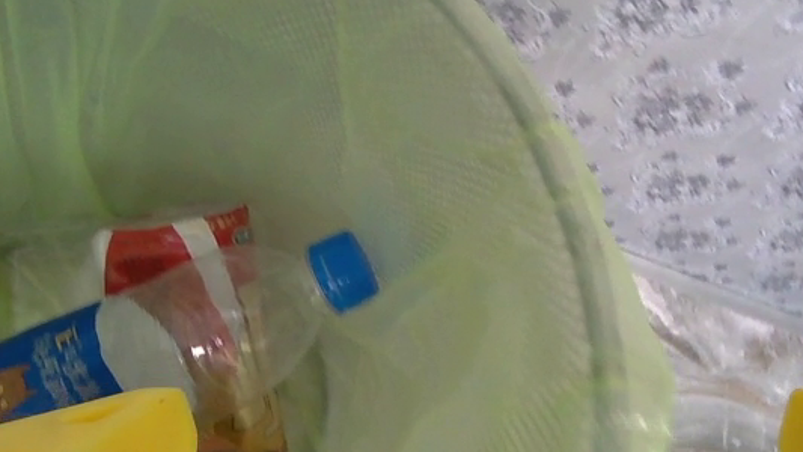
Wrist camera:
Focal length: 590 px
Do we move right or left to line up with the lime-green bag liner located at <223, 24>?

Left, I think.

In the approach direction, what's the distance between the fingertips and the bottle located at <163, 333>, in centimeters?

Close to 10.3 centimeters.

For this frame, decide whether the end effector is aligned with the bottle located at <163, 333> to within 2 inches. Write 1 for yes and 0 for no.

0

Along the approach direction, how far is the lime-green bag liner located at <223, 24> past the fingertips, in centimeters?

I'd say 12.1 centimeters.

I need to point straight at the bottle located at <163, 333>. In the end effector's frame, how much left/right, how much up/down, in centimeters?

It's 11.8 centimeters to the left and 6.5 centimeters down in the gripper's frame.

